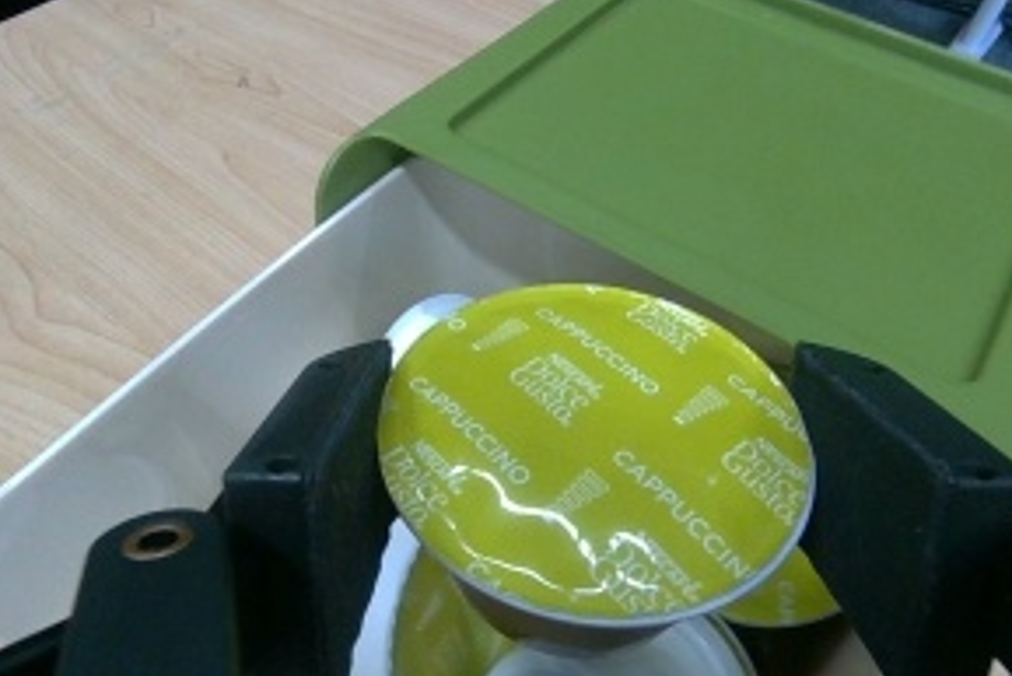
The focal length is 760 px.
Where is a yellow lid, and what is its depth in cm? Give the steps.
Position in the image: (600, 460)
Endpoints: (383, 453), (810, 453)
Span in the image = 810 - 383 = 427 px
Actual span: about 4.6 cm
Depth = focal length * actual span / span in the image = 760 * 4.6 / 427 = 8.2 cm
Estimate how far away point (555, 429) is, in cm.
8.2
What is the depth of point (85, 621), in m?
0.06
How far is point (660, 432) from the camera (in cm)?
8.2
